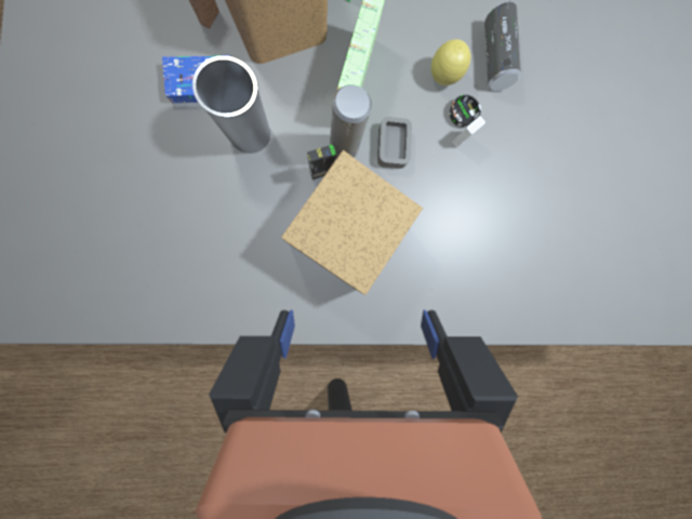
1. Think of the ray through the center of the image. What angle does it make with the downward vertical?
around 6°
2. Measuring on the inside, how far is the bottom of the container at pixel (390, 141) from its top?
around 1.4 cm
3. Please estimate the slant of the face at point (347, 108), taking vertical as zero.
around 89°
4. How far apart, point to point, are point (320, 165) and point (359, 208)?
around 10.4 cm
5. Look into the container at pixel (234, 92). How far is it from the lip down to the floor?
around 11.1 cm
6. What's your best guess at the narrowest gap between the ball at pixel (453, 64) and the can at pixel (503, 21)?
around 4.9 cm
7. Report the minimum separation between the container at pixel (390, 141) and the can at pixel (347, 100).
around 3.7 cm
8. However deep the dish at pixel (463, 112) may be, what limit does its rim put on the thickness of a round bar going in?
around 5.4 cm
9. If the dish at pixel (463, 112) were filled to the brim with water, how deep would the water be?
around 1.3 cm
